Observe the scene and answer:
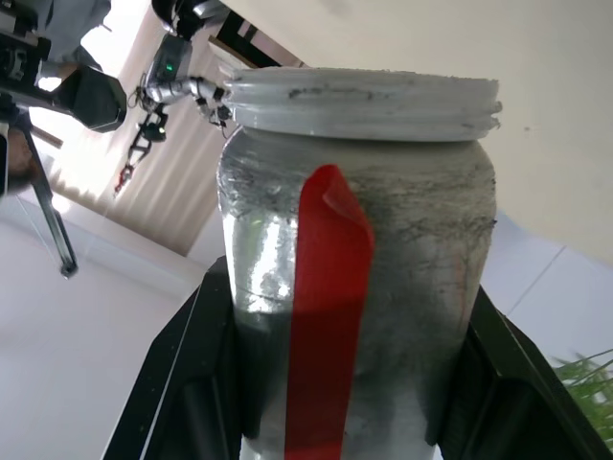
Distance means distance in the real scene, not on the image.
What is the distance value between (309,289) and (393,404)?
0.026 meters

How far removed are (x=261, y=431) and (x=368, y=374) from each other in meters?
0.024

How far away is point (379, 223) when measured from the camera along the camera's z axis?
0.056 metres

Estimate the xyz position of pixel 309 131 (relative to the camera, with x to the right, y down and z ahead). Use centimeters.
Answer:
(0.1, -1.5, 5.8)

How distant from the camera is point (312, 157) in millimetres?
57

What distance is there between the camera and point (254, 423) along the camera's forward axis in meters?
0.069

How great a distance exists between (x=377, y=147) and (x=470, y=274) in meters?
0.025

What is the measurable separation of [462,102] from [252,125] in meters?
0.033

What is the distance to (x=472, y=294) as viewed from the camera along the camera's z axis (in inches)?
2.43

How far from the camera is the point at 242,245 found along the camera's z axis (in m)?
0.062

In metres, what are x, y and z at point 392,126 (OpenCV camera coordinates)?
(0.013, -0.016, 0.057)

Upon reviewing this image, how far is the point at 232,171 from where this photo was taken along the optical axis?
2.48 inches

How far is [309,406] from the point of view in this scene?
0.064 metres

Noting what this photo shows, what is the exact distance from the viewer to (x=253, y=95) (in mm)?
60

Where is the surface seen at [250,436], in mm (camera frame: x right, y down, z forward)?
(-11, 39, 71)

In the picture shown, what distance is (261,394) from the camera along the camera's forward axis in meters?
0.066

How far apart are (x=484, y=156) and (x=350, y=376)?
43 millimetres
